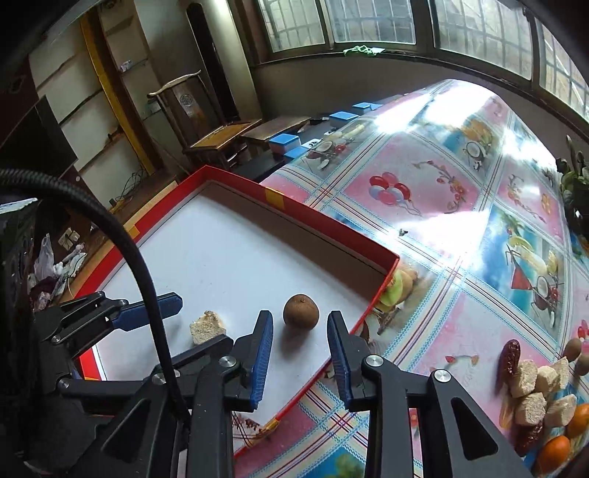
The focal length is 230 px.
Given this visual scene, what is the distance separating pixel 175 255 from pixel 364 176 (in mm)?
219

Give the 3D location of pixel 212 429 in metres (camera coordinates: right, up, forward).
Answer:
(-0.023, -0.047, 0.047)

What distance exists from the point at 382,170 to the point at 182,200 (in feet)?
0.810

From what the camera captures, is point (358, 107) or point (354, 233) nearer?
point (354, 233)

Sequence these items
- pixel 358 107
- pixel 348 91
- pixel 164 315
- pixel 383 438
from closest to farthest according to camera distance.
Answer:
pixel 383 438 < pixel 164 315 < pixel 358 107 < pixel 348 91

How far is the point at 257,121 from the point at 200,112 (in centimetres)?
44.1

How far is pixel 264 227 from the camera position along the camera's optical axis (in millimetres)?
214

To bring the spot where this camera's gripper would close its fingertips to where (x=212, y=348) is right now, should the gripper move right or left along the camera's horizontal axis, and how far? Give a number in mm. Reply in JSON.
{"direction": "left", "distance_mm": 48}

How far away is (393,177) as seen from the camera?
218mm

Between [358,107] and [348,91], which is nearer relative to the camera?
[358,107]

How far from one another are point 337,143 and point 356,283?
18.2 cm

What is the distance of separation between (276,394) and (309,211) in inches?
5.52

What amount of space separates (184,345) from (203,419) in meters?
0.126

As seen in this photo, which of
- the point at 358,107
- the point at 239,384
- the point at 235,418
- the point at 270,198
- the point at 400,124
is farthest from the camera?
the point at 358,107

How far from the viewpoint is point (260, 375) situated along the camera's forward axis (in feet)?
0.256

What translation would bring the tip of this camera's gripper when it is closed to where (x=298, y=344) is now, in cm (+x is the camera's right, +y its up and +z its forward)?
(0.0, -2.0, 1.8)

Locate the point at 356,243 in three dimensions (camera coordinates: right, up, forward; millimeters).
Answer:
(44, 13, 165)

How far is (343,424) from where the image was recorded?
0.376 feet

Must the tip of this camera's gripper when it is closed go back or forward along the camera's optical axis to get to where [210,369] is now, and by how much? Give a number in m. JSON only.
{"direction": "back", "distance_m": 0.057}

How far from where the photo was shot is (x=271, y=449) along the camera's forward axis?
111 mm

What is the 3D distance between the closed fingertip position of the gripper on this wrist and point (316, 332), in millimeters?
28

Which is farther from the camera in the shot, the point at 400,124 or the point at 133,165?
the point at 133,165

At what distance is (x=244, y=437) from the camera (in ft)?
0.307

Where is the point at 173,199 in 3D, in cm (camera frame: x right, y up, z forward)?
(-15.7, 7.9, 25.3)

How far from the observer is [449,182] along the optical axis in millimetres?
204

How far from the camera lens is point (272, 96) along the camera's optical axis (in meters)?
1.456

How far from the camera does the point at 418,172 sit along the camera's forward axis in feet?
0.700
